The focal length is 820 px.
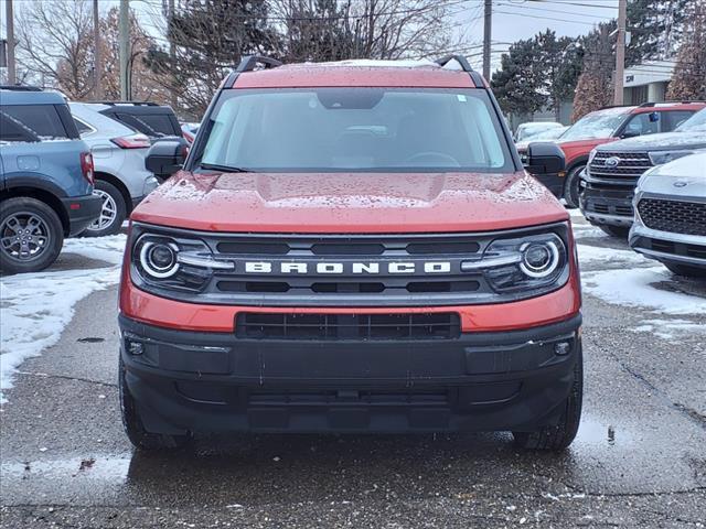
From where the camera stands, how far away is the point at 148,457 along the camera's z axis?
389cm

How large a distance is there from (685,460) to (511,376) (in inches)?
51.5

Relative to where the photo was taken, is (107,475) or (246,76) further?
(246,76)

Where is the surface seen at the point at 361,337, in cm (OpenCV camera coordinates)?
(3, 27, 305)

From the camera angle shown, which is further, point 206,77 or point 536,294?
point 206,77

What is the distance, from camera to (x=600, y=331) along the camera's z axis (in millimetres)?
6246

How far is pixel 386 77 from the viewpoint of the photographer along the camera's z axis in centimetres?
473

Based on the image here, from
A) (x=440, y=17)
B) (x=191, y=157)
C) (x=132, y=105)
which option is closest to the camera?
(x=191, y=157)

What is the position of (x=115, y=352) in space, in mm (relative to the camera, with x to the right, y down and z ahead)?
(-1680, 620, 5801)

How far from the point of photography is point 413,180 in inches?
151

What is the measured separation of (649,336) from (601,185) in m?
5.02

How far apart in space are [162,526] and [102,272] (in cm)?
599

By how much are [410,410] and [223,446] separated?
4.14 feet

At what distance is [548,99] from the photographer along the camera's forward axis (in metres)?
66.6

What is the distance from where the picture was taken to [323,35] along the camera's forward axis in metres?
23.9

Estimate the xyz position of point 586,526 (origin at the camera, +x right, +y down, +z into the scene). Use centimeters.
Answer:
(91, 102, 320)

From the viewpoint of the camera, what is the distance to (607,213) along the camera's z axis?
420 inches

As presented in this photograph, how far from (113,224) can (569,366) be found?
9.06m

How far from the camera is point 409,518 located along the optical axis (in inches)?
130

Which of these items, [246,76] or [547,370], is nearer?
[547,370]

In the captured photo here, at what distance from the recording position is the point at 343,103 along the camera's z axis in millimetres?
4582

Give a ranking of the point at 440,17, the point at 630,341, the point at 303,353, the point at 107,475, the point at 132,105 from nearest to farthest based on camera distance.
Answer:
the point at 303,353, the point at 107,475, the point at 630,341, the point at 132,105, the point at 440,17

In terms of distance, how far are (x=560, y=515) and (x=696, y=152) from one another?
6347mm
